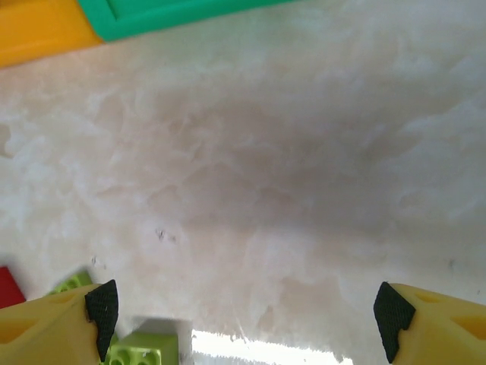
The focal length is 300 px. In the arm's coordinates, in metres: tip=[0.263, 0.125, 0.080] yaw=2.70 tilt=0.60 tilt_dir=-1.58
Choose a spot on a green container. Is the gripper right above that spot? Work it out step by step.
Green container: at (115, 19)
Where the gripper would land: (281, 262)
Gap right in the image ≈ -0.079 m
Gap up in the image ≈ 0.130 m
Image right, in the arm's axes = (cos(yaw), sin(yaw)) = (cos(2.70), sin(2.70)) = (-0.904, 0.427)
Image up, in the arm's axes = (-sin(yaw), cos(yaw)) = (-0.427, -0.904)
Move = gap right · image right + gap up · image up = -0.079 · (-0.904, 0.427) + 0.130 · (-0.427, -0.904) = (0.016, -0.151) m
Goal = tip + move = (0.263, 0.125) + (0.016, -0.151) = (0.279, -0.026) m
Length of the move = √(0.016² + (-0.151)²) = 0.152 m
Lined up (within 0.02 m)? 0.152 ≥ 0.02, so no
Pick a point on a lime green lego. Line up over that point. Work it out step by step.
Lime green lego: at (140, 349)
Where the gripper would land: (281, 262)
Gap right in the image ≈ -0.077 m
Gap up in the image ≈ -0.048 m
Image right, in the arm's axes = (cos(yaw), sin(yaw)) = (cos(2.70), sin(2.70)) = (-0.904, 0.427)
Image up, in the arm's axes = (-sin(yaw), cos(yaw)) = (-0.427, -0.904)
Move = gap right · image right + gap up · image up = -0.077 · (-0.904, 0.427) + (-0.048) · (-0.427, -0.904) = (0.090, 0.011) m
Goal = tip + move = (0.263, 0.125) + (0.090, 0.011) = (0.353, 0.136) m
Length of the move = √(0.090² + 0.011²) = 0.091 m
Lined up already (within 0.02 m)? 0.091 ≥ 0.02, so no
